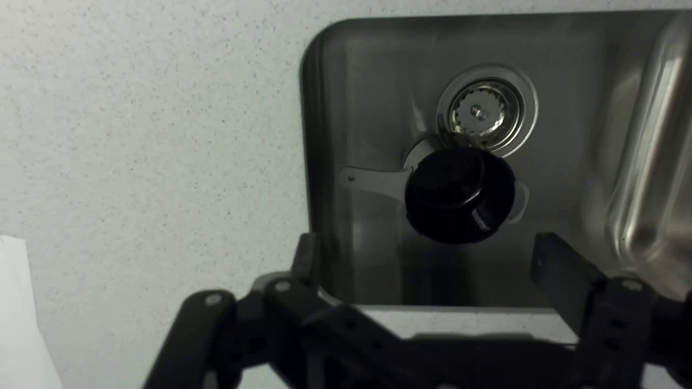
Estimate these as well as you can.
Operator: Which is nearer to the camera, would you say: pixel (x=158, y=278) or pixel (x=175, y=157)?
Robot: Pixel (x=175, y=157).
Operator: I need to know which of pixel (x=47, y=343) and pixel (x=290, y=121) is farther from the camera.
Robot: Pixel (x=47, y=343).
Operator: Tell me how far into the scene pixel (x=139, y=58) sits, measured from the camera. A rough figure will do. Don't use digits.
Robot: Three hundred four millimetres.
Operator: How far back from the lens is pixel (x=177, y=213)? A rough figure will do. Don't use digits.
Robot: Three hundred fifty-eight millimetres.
